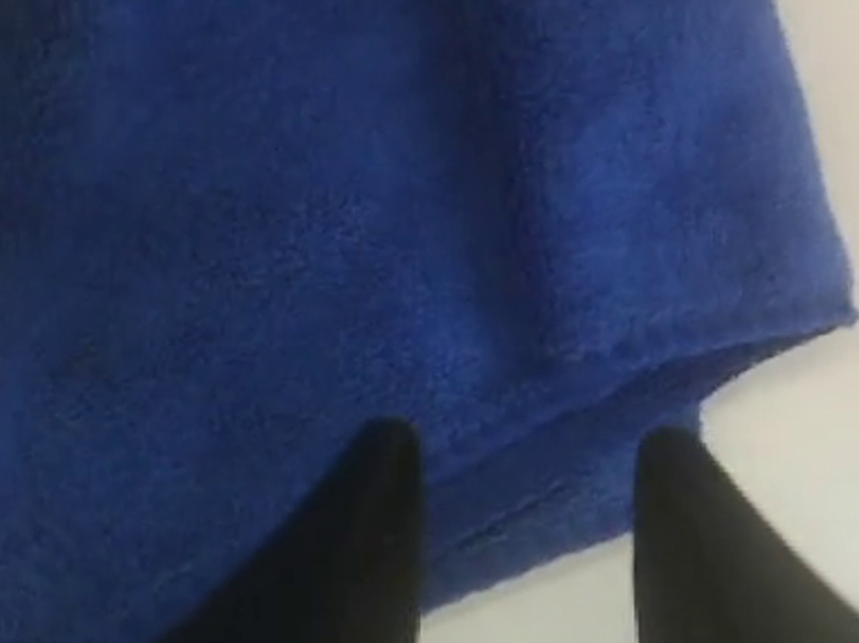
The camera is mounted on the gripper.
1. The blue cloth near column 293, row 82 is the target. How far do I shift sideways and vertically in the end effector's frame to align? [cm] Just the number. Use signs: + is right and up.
-3.1, 3.6
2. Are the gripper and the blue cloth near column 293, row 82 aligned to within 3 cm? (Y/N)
N.
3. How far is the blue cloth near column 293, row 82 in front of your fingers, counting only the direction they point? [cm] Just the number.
4.6
